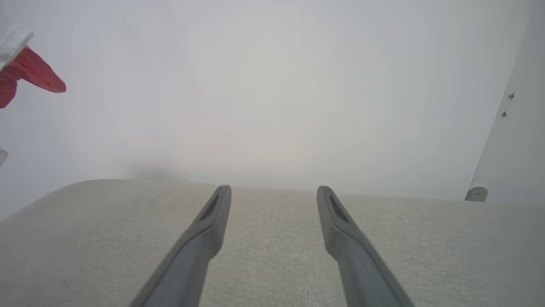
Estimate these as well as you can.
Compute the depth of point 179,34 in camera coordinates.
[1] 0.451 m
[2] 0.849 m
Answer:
1
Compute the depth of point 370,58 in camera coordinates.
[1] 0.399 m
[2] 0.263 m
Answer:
1
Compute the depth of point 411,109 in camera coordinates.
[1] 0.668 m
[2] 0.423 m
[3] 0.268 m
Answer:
2
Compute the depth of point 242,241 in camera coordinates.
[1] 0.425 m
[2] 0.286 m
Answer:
2
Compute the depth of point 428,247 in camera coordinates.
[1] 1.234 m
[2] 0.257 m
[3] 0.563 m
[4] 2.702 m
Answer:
2
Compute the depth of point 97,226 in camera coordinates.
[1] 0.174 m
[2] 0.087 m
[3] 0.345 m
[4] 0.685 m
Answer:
3
